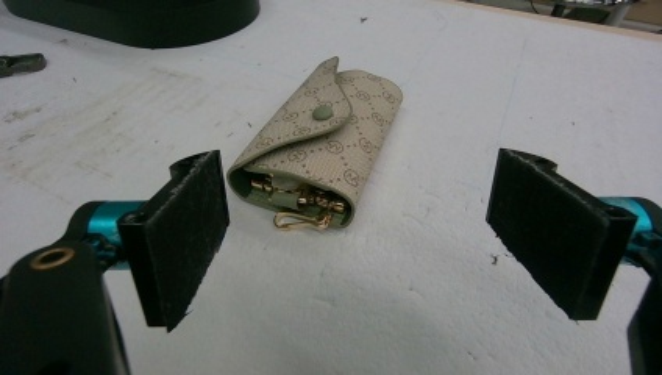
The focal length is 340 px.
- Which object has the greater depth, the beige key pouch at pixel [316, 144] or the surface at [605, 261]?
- the beige key pouch at pixel [316, 144]
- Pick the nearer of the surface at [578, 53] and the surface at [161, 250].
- The surface at [161, 250], by the look of it.
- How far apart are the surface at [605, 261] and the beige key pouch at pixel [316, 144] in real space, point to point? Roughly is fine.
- Roughly 12 cm.
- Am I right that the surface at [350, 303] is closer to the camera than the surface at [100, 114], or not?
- Yes.
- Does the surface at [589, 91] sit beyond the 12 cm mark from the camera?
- Yes.
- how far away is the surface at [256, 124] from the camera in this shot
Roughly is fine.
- I'd estimate 22 cm.
